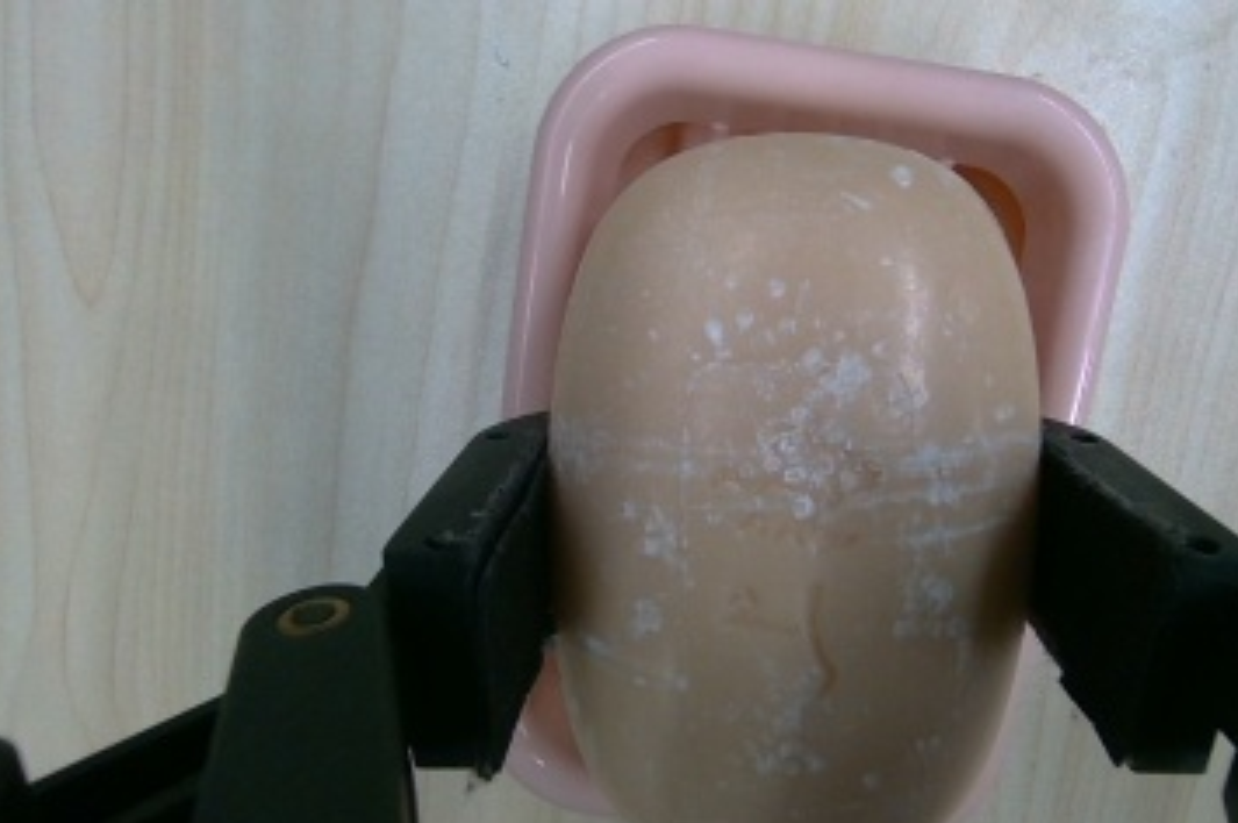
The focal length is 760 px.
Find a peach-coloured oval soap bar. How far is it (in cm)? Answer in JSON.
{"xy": [793, 402], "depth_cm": 7.2}
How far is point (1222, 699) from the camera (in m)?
0.070
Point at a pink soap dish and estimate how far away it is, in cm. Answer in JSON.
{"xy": [674, 88], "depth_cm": 10.2}
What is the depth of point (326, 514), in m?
0.147
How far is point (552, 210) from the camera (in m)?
0.103
